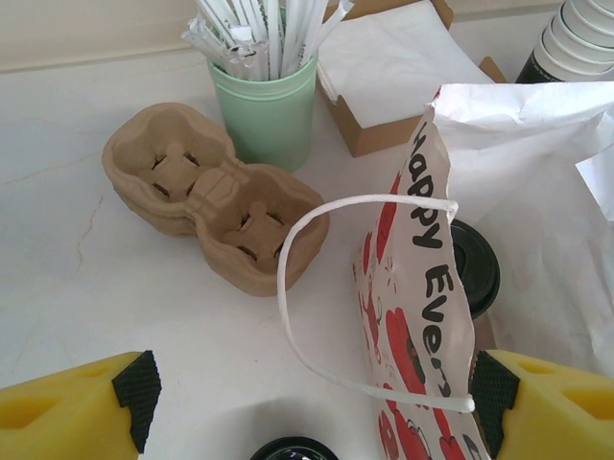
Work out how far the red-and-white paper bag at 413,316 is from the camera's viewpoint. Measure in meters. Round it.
0.18 m.
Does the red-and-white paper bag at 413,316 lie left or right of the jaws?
Should be right.
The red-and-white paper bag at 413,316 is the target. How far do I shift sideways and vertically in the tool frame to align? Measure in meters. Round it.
Go 0.05 m right and 0.04 m down.
